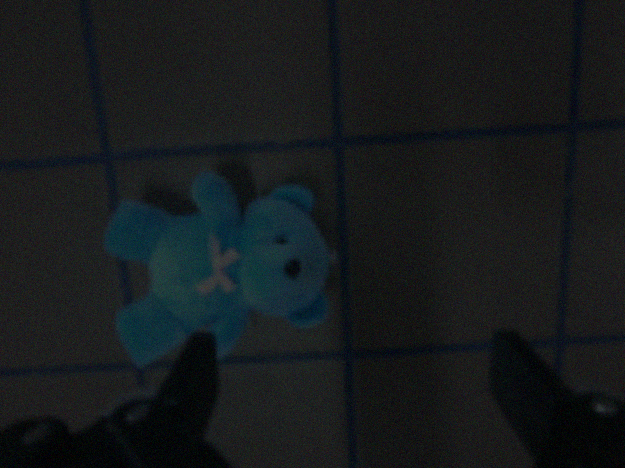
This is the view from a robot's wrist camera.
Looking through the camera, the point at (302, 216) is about 44 cm away.
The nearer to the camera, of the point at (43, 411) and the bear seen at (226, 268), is the bear seen at (226, 268).
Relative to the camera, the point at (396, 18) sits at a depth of 45 cm.
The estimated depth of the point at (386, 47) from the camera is 45 cm.
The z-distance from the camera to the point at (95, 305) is 49 cm.
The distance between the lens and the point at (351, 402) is 51 cm.
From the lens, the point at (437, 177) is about 47 cm away.
